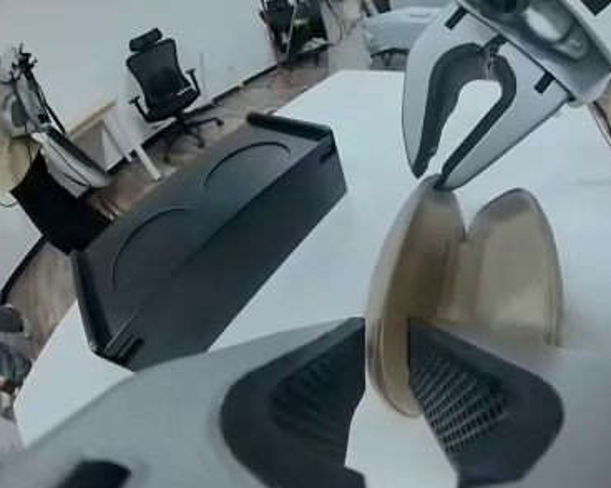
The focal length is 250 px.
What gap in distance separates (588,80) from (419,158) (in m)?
0.111

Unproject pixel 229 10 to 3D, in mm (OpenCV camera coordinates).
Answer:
(-1198, -2856, 2475)

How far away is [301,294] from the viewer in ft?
0.695

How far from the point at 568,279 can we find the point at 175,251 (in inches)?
11.78

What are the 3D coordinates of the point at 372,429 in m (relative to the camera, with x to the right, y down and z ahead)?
(0.034, 0.117, 0.140)

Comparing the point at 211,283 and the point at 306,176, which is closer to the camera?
the point at 211,283

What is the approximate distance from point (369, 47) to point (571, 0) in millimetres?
1697

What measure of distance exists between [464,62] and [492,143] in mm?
61

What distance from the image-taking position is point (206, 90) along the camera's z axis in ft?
9.499

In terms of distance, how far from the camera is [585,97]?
0.059m

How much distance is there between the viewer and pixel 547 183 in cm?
18.5

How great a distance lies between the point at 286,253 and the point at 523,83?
0.221 meters

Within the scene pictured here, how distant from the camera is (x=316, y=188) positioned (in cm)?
22.9

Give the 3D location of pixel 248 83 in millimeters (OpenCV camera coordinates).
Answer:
(-937, -2214, 3231)

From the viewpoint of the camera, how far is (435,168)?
25.8cm

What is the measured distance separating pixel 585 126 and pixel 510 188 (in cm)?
24.1

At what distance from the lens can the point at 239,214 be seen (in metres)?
0.182

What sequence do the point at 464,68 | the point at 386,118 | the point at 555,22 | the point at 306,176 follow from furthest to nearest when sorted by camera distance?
1. the point at 386,118
2. the point at 306,176
3. the point at 464,68
4. the point at 555,22

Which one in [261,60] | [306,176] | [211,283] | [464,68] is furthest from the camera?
[261,60]

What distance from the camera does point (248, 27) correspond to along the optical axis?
2756 mm

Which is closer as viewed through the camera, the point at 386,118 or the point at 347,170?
the point at 347,170

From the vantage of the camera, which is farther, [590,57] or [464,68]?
[464,68]

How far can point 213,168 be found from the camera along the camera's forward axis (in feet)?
0.794
